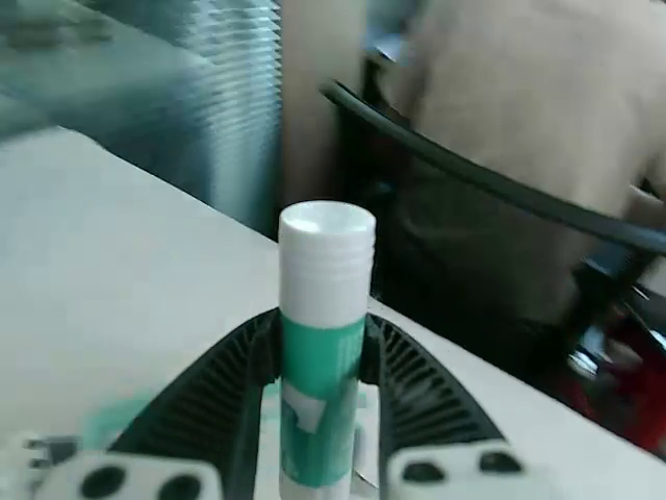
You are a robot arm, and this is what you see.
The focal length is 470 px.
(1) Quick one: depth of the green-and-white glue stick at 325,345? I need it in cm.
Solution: 12.2
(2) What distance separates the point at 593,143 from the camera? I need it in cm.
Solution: 66.2
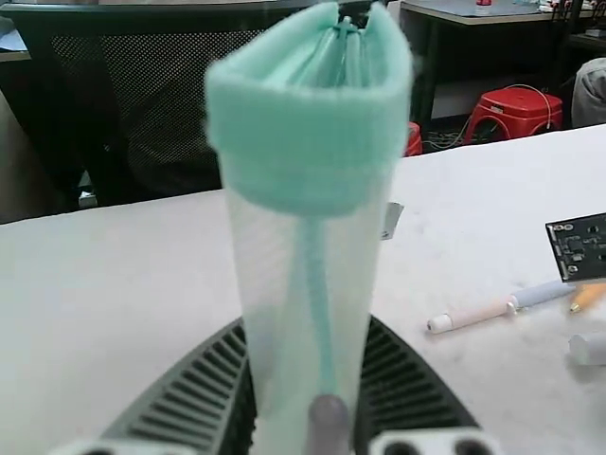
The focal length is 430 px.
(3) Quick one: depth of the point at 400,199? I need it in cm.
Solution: 46.6
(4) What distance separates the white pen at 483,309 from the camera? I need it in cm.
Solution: 32.0
